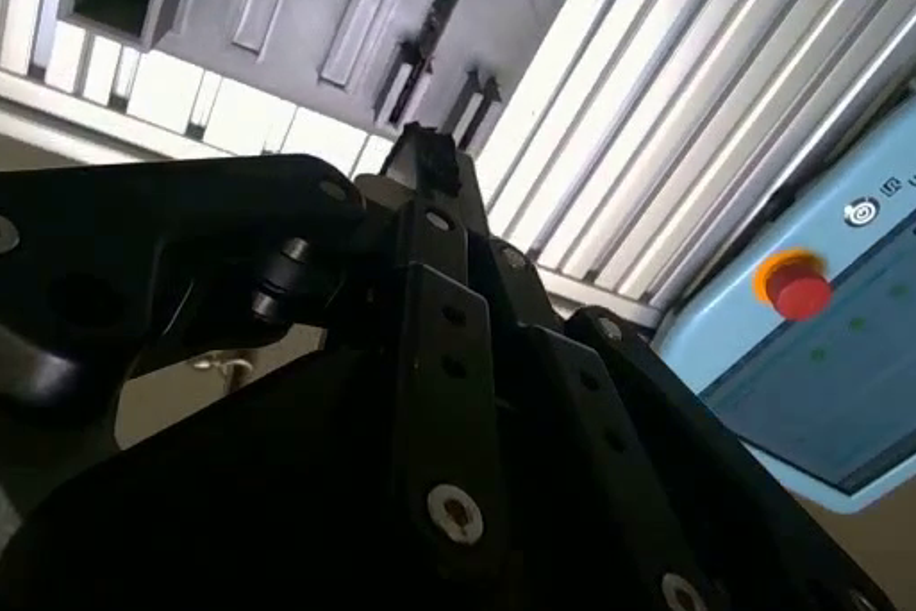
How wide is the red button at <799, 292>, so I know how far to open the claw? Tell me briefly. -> Maybe 2.7 centimeters.
